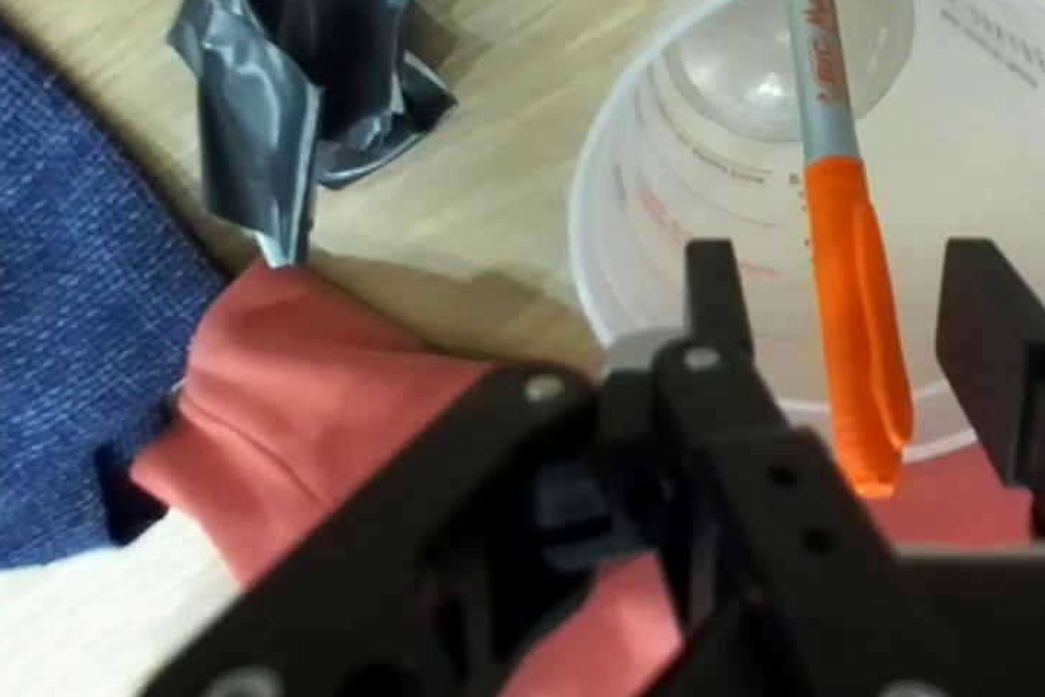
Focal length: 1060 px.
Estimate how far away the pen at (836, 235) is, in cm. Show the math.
Physical size ≈ 1.3 cm
Opposite edges: (808, 239), (878, 230)
Apparent size = √((878 − 808)² + (239 − 230)²) = 71 px
Distance = focal length × physical size / apparent size = 1060 × 1.3 / 71 = 19.4 cm
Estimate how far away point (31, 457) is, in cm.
28.8
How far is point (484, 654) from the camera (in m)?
0.105
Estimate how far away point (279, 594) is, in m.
0.088
